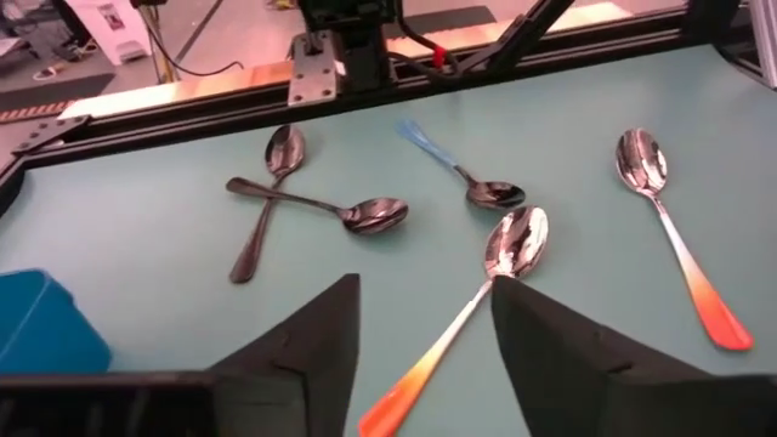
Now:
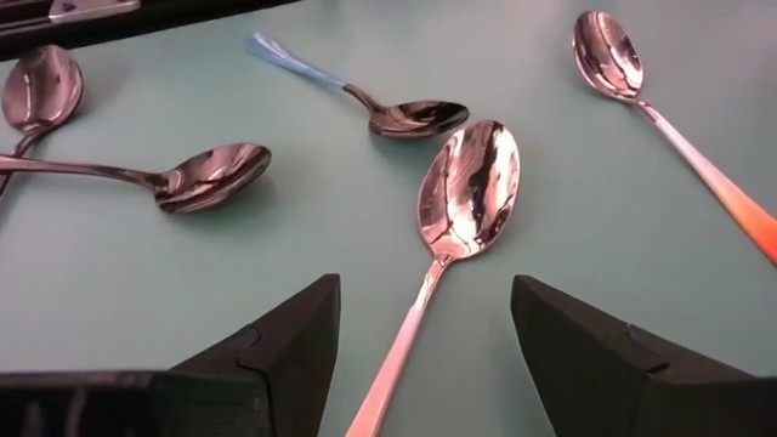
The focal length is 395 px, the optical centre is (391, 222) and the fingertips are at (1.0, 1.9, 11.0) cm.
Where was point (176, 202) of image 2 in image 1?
[358, 227]
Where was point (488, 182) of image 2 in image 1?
[525, 243]
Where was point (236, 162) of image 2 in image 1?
[391, 209]
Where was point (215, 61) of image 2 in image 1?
[379, 138]
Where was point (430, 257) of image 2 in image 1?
[486, 278]
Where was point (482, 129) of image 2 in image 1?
[527, 212]
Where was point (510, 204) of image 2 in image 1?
[535, 259]
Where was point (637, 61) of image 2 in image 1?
[661, 170]
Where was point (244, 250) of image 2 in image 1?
[391, 260]
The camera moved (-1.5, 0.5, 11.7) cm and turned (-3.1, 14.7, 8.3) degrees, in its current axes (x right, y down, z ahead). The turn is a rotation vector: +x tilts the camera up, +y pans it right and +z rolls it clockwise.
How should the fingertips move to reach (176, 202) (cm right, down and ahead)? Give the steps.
Same point in image 1: (358, 227)
Lens distortion: small
With the camera's turn undone = (358, 227) rotated by (3.1, -14.7, -8.3) degrees = (251, 218)
Parallax in x = 251 - 176 = 75 px
Pixels from centre = 251 - 391 = -140 px
Depth = (focal length * move right - pixels from centre * move ahead) / parallax = (395 * (-1.5) - (-140) * 11.7) / 75 = (-592.5 - (-1638)) / 75 = 1045.5 / 75 = 13.9 cm
Right of the camera = (x - centre x) * depth / focal length = (176 - 391) * 13.9 / 395 = -7.6 cm
Down from the camera = (y - centre y) * depth / focal length = (202 - 222) * 13.9 / 395 = -0.7 cm
Offset = (right, down, depth) - fingertips = (-7.6, -0.7, 13.9) - (1.0, 1.9, 11.0) = (-8.6, -2.6, 2.9) cm
Between the fingers? no
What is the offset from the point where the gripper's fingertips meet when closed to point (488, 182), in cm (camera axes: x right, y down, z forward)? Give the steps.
Same point in image 1: (525, 243)
Lens distortion: small
With the camera's turn undone = (525, 243) rotated by (3.1, -14.7, -8.3) degrees = (419, 210)
Parallax in x = 419 - 488 = -69 px
Pixels from centre = 419 - 391 = 28 px
Depth = (focal length * move right - pixels from centre * move ahead) / parallax = (395 * (-1.5) - 28 * 11.7) / (-69) = (-592.5 - 327.6) / (-69) = -920.1 / (-69) = 13.3 cm
Right of the camera = (x - centre x) * depth / focal length = (488 - 391) * 13.3 / 395 = 3.3 cm
Down from the camera = (y - centre y) * depth / focal length = (182 - 222) * 13.3 / 395 = -1.3 cm
Offset = (right, down, depth) - fingertips = (3.3, -1.3, 13.3) - (1.0, 1.9, 11.0) = (2.3, -3.2, 2.3) cm
Between the fingers? no
